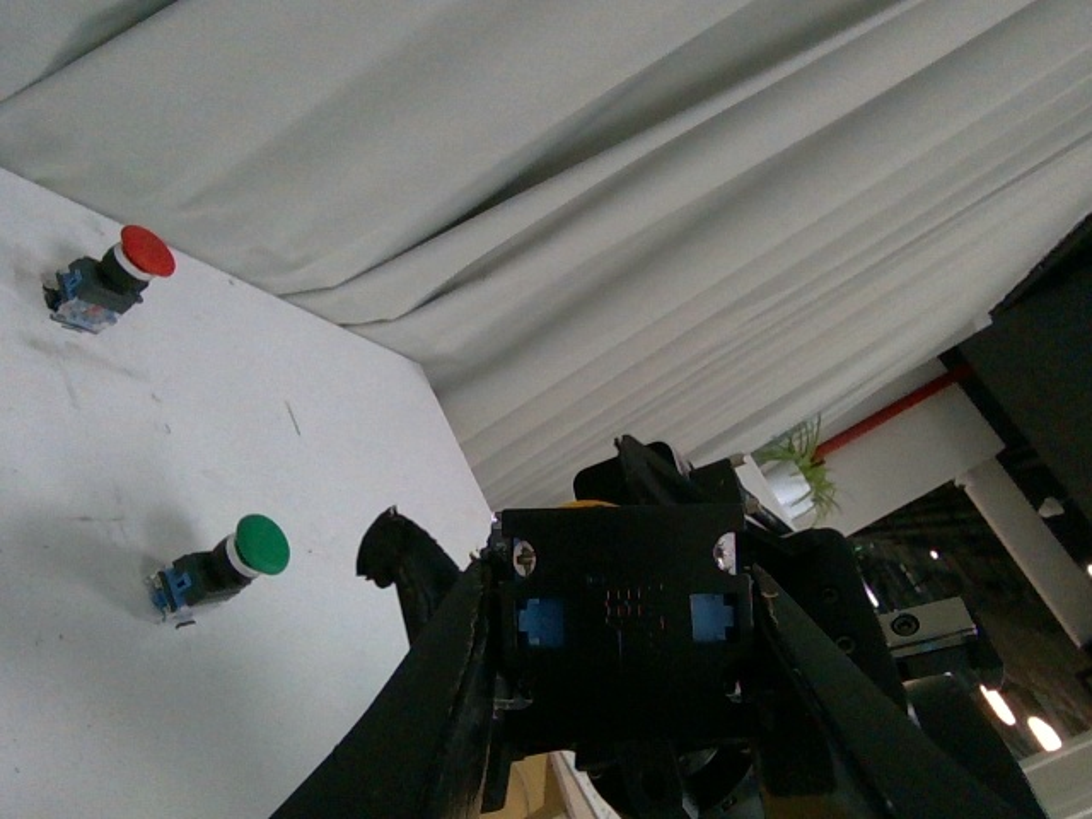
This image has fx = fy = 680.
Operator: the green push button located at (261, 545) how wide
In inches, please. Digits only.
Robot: 1.2
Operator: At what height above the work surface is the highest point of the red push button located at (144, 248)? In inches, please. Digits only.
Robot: 2.9
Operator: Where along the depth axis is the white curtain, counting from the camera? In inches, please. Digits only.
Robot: 35.8
